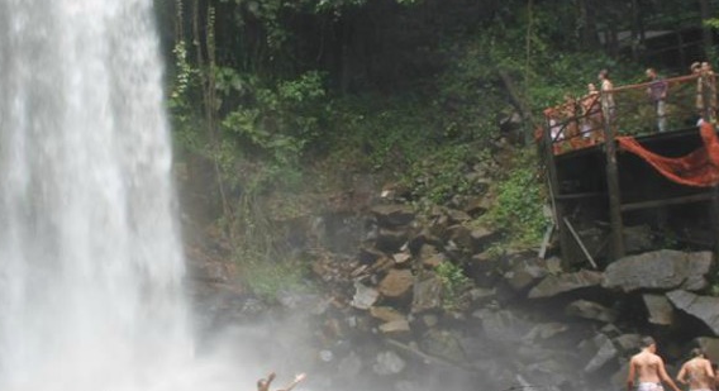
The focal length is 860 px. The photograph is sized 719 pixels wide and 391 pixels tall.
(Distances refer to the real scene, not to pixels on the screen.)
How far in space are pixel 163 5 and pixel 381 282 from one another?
8.69 m

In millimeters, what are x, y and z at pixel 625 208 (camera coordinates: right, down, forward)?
(4676, 222, 14980)

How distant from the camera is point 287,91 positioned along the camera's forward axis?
2060cm

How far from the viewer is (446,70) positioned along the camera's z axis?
22147mm

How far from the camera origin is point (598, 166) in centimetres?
1657

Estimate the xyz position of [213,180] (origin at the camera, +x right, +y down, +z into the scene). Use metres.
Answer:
(-3.37, -0.35, 19.74)

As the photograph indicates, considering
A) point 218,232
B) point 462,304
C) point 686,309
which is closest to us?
point 686,309

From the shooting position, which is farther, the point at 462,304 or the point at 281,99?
the point at 281,99

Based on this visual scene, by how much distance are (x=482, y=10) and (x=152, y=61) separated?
8.99 metres

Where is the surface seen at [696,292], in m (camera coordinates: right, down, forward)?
(5.38, 1.56, 13.59)

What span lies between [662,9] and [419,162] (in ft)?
27.7

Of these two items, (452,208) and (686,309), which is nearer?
(686,309)

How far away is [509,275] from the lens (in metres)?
15.4

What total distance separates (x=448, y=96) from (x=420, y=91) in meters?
0.96

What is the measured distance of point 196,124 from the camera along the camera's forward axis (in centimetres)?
2016

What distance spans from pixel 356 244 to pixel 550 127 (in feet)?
17.1

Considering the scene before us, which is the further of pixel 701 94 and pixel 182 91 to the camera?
pixel 182 91

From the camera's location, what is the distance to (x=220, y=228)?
19.3 meters

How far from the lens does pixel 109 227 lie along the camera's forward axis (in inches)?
696

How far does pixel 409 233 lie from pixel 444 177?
1969 mm

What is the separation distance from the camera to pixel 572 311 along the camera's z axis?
572 inches

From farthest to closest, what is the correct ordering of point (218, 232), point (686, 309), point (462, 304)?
point (218, 232) > point (462, 304) > point (686, 309)

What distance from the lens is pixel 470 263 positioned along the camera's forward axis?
16.6 meters
